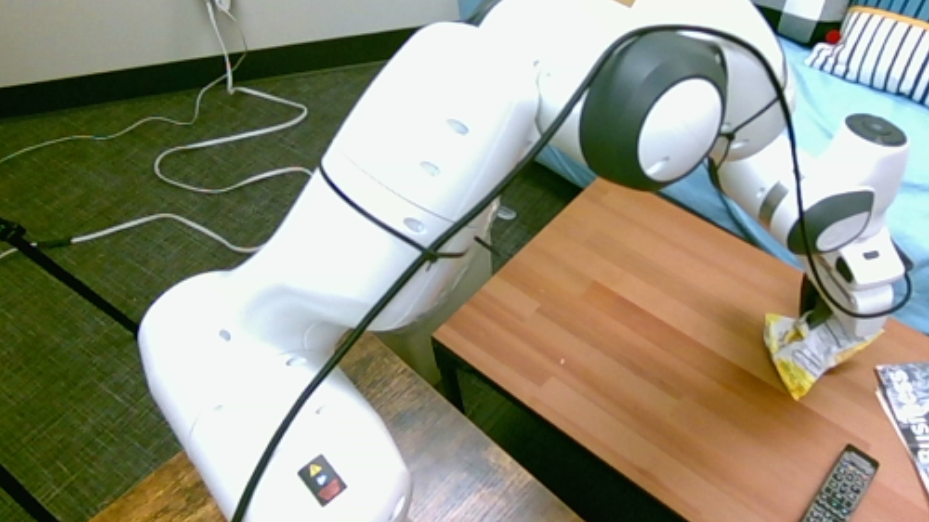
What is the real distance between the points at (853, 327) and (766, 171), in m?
0.238
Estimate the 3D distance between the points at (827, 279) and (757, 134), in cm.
40.4
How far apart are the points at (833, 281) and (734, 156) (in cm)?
37.2
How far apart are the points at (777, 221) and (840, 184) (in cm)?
7.3
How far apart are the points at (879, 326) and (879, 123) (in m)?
0.249
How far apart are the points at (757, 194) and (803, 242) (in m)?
0.072
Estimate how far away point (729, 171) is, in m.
0.812
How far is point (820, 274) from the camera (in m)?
0.921
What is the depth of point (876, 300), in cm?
83.2
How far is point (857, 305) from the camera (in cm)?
83.7
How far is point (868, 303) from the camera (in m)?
0.832
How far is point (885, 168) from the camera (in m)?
0.760
